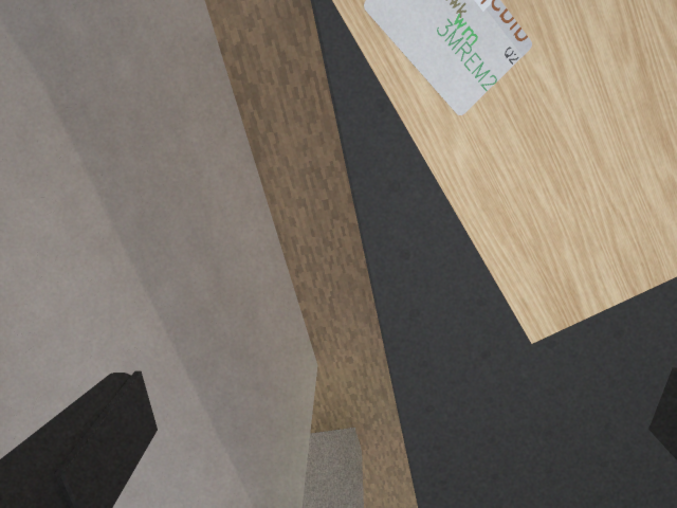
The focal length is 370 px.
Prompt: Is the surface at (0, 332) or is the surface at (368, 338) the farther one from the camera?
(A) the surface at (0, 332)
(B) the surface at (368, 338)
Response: B

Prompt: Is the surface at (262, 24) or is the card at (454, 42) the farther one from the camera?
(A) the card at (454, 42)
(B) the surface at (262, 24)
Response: B

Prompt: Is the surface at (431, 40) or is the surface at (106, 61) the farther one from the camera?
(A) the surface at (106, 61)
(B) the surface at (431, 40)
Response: A

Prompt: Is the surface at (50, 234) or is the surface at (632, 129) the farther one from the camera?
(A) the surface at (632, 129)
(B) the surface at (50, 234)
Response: B

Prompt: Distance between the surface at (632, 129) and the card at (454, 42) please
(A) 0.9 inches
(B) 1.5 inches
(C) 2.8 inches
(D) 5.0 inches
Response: D

